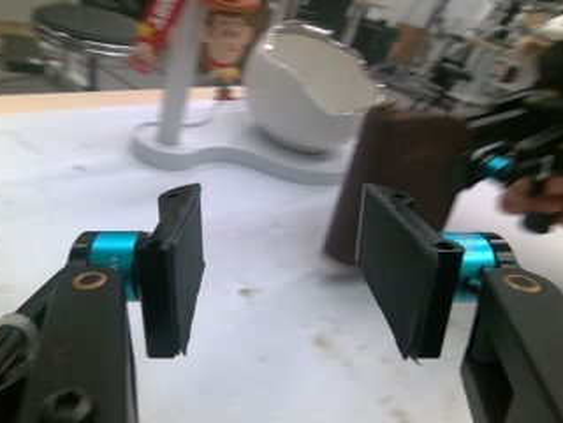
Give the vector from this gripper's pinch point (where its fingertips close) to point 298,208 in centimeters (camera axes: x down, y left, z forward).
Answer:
(-1.0, -1.4, 21.2)

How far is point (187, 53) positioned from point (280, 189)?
0.136 meters

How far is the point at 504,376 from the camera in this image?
0.074 metres

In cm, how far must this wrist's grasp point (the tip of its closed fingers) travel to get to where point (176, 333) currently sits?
4.4

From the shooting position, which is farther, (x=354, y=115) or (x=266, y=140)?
(x=266, y=140)

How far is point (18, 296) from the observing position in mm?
174

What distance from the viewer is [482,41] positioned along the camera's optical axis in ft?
10.646

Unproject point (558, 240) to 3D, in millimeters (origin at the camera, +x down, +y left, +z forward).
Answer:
(33, -315, 462)

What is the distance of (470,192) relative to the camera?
49.2 centimetres

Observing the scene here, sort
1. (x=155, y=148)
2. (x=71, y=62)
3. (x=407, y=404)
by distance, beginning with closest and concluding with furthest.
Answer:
1. (x=407, y=404)
2. (x=155, y=148)
3. (x=71, y=62)

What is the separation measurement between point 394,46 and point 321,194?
140.09 inches

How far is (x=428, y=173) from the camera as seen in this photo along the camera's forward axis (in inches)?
9.72

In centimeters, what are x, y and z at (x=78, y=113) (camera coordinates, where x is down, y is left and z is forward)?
(-8.9, 18.6, 33.3)

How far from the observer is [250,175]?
34.5cm

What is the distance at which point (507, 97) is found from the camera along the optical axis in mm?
309

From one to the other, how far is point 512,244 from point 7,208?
449 mm

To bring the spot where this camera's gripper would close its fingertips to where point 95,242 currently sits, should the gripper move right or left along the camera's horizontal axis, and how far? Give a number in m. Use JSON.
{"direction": "left", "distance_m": 0.040}

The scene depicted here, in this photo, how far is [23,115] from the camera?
0.991 ft

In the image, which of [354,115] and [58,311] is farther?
[354,115]

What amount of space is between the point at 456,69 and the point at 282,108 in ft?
11.758

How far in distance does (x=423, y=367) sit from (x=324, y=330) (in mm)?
61

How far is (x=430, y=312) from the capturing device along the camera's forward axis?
80 mm

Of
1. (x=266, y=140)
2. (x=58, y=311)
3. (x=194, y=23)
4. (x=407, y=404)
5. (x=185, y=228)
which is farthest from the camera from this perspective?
(x=266, y=140)

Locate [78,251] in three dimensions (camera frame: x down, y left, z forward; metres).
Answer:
(0.009, 0.044, 0.078)

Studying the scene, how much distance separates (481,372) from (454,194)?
204 millimetres

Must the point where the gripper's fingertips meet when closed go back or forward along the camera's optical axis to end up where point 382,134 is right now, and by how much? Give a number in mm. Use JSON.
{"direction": "forward", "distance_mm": 114}

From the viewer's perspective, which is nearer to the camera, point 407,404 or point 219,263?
point 407,404
